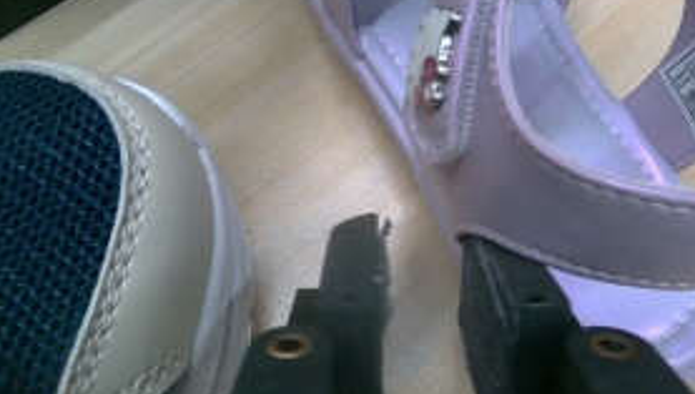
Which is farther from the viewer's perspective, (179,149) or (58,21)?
(58,21)

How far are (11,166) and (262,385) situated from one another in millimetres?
55

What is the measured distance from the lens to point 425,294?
123mm

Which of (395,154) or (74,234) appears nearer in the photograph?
(74,234)

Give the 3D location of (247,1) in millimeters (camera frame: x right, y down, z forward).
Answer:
(-30, -58, 166)

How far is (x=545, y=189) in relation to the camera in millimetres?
72

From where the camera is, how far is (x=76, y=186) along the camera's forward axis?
3.31 inches

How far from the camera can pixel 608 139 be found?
0.402ft

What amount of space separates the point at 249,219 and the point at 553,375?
8.2 centimetres

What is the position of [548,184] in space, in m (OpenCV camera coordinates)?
(0.027, -0.002, 0.071)

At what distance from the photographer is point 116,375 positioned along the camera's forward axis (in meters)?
0.079

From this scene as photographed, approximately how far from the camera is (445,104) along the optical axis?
8.2cm

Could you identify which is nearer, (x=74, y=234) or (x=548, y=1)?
(x=74, y=234)

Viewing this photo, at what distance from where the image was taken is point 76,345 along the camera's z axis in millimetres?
75

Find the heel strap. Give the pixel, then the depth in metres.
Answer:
(643, 227), 0.068 metres

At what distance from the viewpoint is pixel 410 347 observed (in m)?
0.117

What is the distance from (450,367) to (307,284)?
0.120ft
